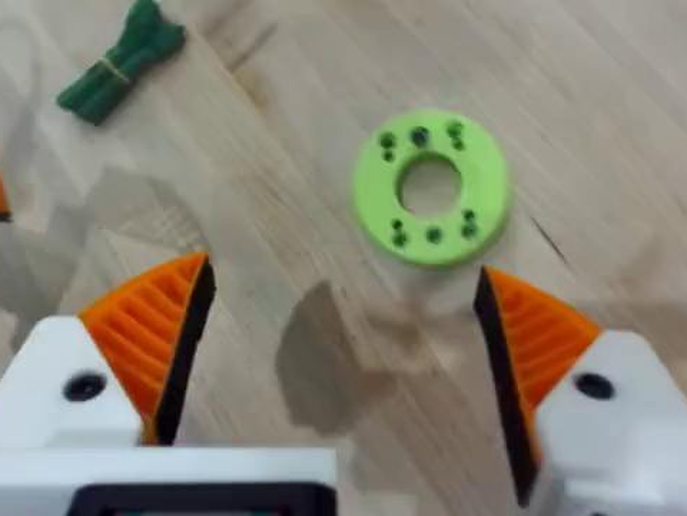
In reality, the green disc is 8.9 cm wide.
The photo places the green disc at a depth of 31.8 cm.
